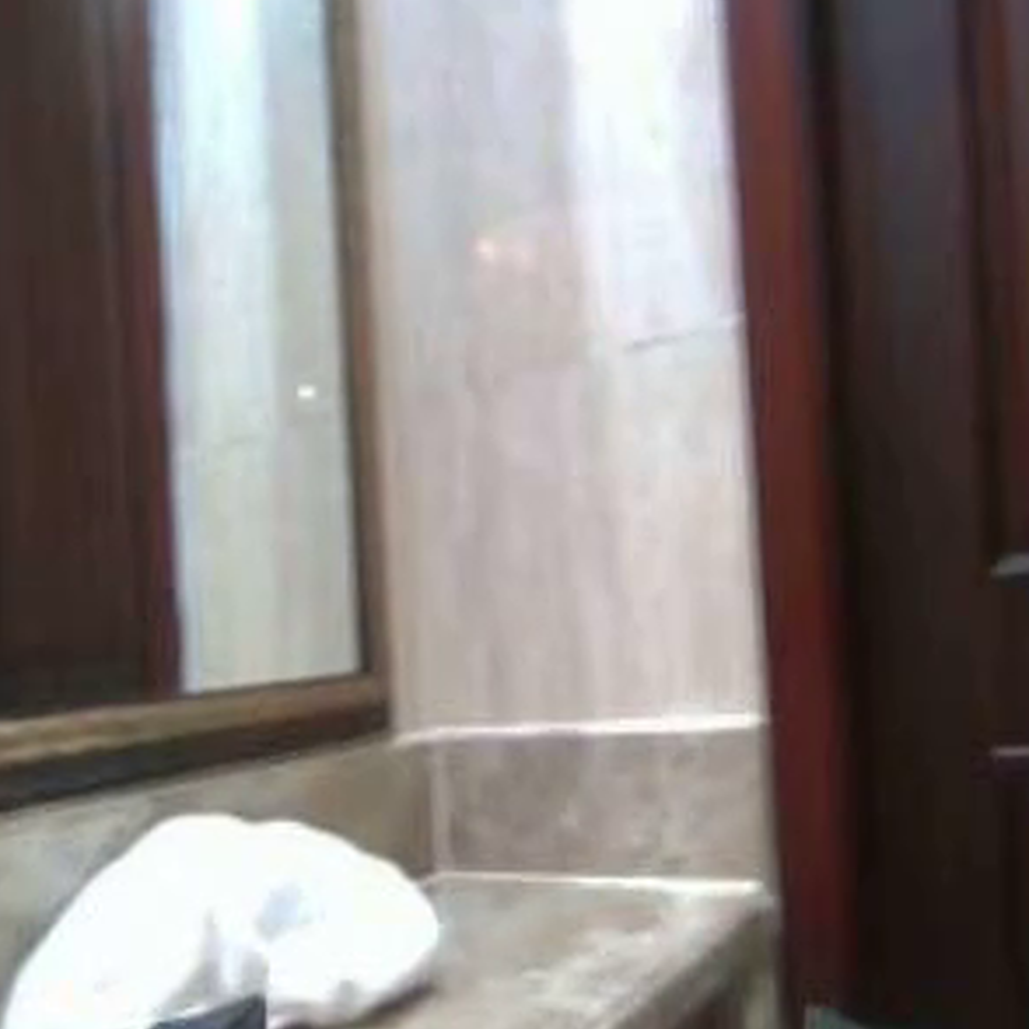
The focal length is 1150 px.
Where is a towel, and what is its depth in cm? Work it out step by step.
Position in the image: (225, 932)
Edge pixels: (22, 963), (422, 892)
Size in the image = sqrt((422 - 22)^2 + (963 - 892)^2) = 406 px
True size: about 28.8 cm
Distance = focal length * true size / size in the image = 1150 * 28.8 / 406 = 81.6 cm
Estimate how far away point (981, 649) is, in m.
1.118
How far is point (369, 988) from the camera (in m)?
0.810
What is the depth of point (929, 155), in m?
1.131
